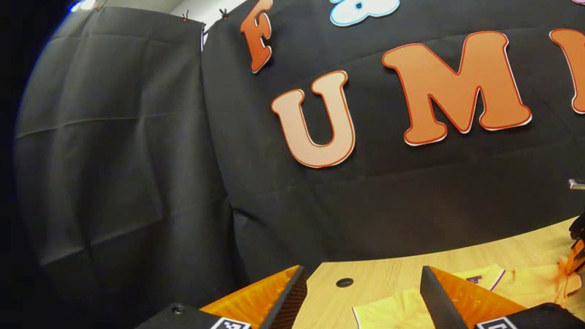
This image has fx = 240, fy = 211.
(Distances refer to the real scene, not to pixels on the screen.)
What distance is there between the spot at 259,155 and the spot at 517,238? Use a full sentence.
The segment joining the spot at 259,155 and the spot at 517,238 has a length of 38.3 inches.
For this photo, is the spot at 300,68 or the spot at 447,235 closer to the camera? Use a full sentence.
Between the spot at 300,68 and the spot at 447,235, the one that comes first in depth is the spot at 447,235.
What's the length of the vector from the spot at 394,313 to the spot at 500,87? Use a full sentence.
Between the spot at 394,313 and the spot at 500,87, the distance is 28.6 inches.
What's the distance to the spot at 500,87 from the camera position? Use a full sentence.
The camera sees the spot at 500,87 at a depth of 16.3 inches.
What's the z-distance of the spot at 517,238 from the camera? Use a full sentence.
From where the picture was taken, the spot at 517,238 is about 16.5 inches away.
